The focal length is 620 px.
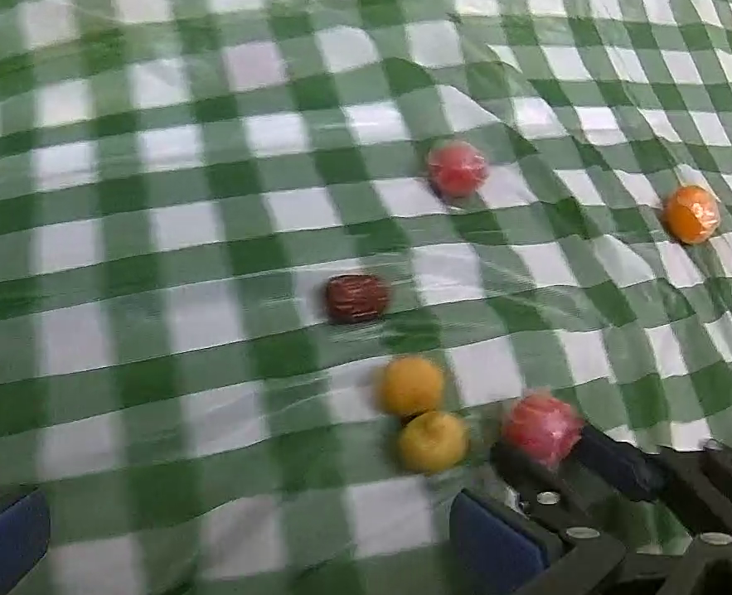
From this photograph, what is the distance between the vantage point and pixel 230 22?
365mm

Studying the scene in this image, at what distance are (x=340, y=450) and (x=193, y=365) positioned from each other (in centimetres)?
7.4

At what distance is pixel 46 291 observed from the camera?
0.876ft

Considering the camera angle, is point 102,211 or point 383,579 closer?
point 383,579

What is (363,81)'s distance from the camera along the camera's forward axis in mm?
375

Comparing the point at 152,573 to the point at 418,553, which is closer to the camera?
the point at 152,573

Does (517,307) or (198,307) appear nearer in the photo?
(198,307)

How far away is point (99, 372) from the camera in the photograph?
250 millimetres

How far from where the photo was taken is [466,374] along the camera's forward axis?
282 millimetres

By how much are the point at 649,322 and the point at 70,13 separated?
0.391 m

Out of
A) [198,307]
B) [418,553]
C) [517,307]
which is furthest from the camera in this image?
[517,307]

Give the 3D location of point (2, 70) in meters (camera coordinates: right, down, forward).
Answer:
(-0.223, -0.151, 0.324)

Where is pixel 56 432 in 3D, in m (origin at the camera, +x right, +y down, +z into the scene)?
(-0.128, 0.056, 0.229)

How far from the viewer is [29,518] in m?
0.111

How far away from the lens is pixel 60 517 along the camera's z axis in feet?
0.685

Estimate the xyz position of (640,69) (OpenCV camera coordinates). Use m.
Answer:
(0.228, -0.184, 0.442)

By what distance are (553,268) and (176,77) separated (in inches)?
9.87

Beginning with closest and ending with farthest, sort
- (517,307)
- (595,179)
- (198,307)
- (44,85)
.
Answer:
(198,307) → (517,307) → (44,85) → (595,179)

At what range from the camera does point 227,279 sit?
0.946 feet

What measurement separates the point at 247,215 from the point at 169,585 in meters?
0.186

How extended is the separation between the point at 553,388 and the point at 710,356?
11.4 cm

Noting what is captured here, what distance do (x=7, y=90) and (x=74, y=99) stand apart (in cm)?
4.7

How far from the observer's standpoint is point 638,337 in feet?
1.023
